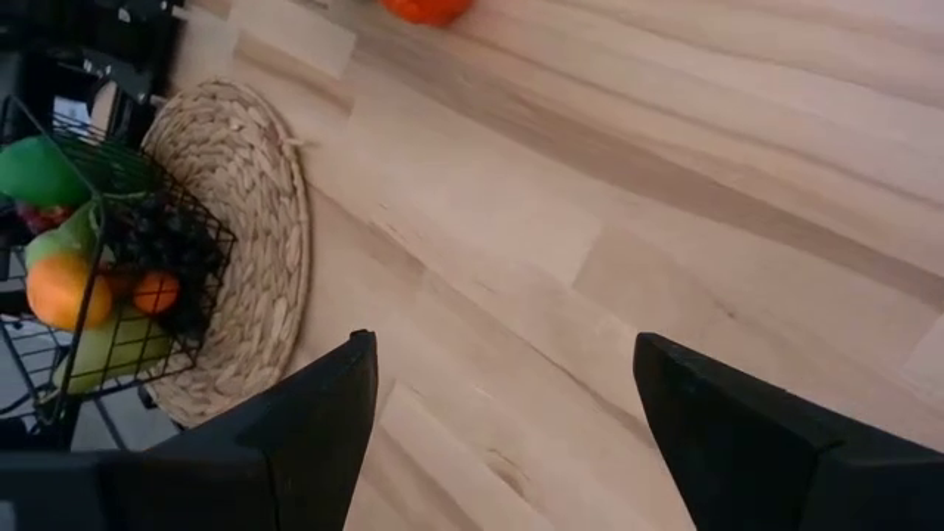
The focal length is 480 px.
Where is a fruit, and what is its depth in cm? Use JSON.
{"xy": [158, 286], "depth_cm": 44.6}
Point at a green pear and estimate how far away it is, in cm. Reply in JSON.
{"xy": [136, 353], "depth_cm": 44.8}
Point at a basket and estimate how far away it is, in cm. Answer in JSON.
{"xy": [158, 250], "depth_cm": 41.4}
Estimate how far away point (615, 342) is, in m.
0.29
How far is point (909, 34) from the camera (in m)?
0.22
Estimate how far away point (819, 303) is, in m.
0.23
